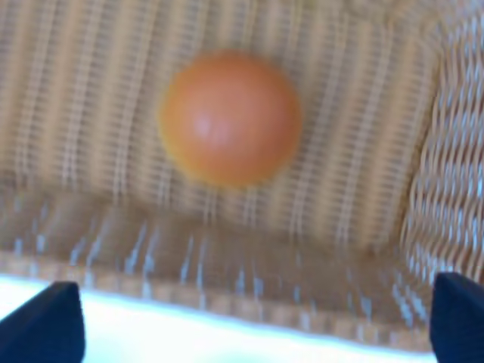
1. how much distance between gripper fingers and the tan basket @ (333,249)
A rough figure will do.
About 5 inches from the tan basket @ (333,249).
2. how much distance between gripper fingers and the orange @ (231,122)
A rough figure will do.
About 4 inches from the orange @ (231,122).
